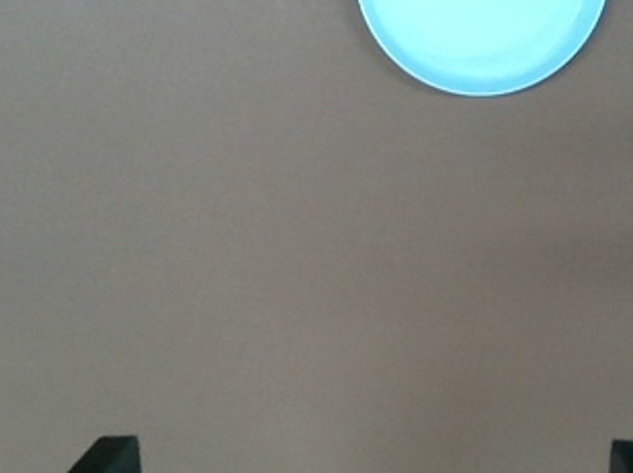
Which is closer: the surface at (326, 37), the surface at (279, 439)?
The surface at (326, 37)
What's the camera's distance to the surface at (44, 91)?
Approximately 25.3 in
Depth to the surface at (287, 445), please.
Approximately 27.4 in
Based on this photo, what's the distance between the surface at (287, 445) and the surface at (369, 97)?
Approximately 12.0 in
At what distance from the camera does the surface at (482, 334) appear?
Approximately 25.4 in
